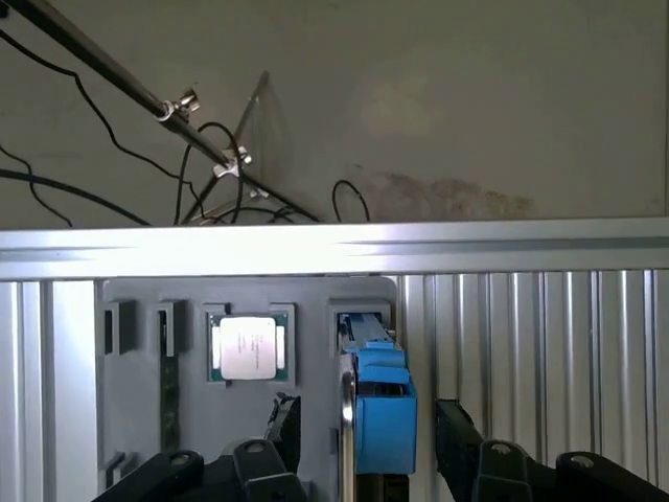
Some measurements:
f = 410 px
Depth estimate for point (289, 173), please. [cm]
Approximately 113.1 centimeters
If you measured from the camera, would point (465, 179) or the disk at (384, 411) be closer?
The disk at (384, 411)
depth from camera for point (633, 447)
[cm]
Approximately 29.6 centimeters
